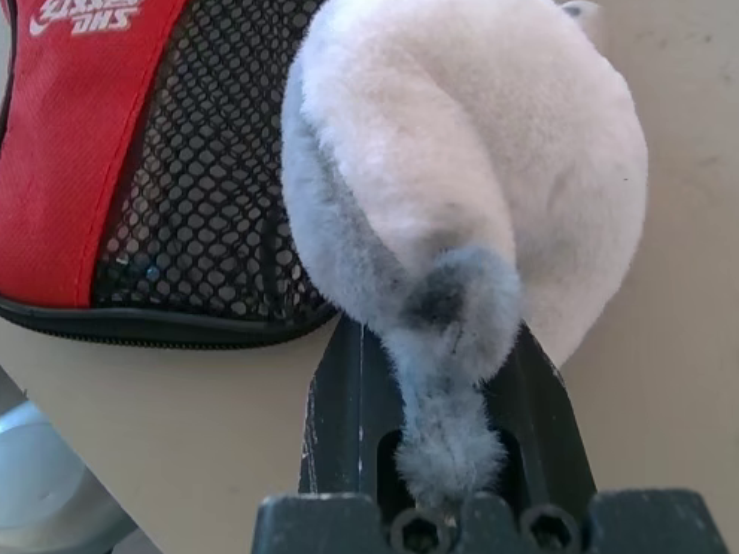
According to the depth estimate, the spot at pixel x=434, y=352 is 80 mm from the camera.
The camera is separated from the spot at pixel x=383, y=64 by 79 mm.
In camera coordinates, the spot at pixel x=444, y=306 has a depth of 79 mm.
